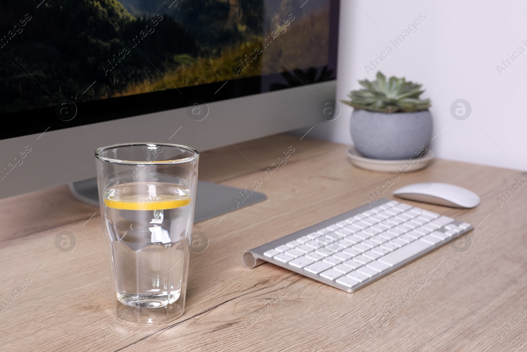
Q1. Please compare the lemon slice at column 149, row 203 and the pot saucer at column 390, row 163 and say which is nearer to the camera.
A1. lemon slice

Q2. Along its longest axis, how long is the glass of water at column 147, row 227? Measure in cm. Number only.
A2. 15.3

Q3. What's the minimum gripper opening that fits around the glass of water at column 147, row 227? Measure in cm. Number only.
A3. 7.5

